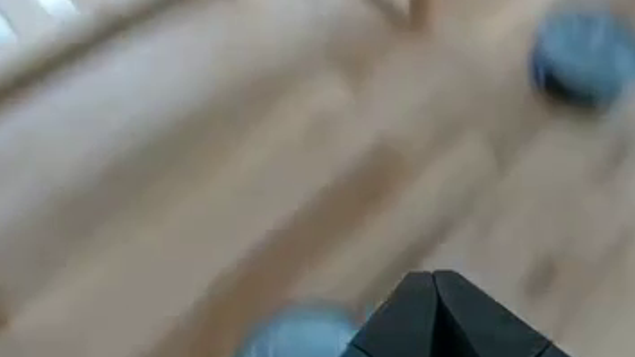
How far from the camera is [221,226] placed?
1.287 feet

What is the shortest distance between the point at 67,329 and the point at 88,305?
0.017 m

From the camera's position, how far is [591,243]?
0.389 metres

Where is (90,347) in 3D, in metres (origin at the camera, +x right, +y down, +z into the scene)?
(-0.132, 0.099, 0.353)

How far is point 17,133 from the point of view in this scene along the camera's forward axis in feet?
1.390

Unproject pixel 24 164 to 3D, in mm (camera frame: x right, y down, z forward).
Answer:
(-194, -9, 412)

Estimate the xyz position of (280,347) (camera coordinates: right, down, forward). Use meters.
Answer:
(-0.019, 0.092, 0.318)

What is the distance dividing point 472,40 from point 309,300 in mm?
261

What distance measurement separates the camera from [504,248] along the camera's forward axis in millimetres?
387

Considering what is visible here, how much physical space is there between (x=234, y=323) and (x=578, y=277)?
23.0cm

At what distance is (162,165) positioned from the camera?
414 mm

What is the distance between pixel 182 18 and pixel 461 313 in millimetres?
442

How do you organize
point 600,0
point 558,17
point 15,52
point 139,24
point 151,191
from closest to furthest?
point 15,52
point 139,24
point 151,191
point 558,17
point 600,0

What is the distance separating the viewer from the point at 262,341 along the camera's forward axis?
1.052ft

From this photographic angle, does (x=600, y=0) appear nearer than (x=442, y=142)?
No

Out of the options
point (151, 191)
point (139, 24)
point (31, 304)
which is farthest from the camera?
point (151, 191)

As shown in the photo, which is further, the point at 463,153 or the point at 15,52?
the point at 463,153

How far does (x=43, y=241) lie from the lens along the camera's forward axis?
1.265 ft

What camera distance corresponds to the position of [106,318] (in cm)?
36.2

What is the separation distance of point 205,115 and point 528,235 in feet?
0.809

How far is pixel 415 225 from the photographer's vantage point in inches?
15.55

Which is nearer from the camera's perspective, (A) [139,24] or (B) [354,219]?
(A) [139,24]

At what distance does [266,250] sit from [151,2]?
17.5cm
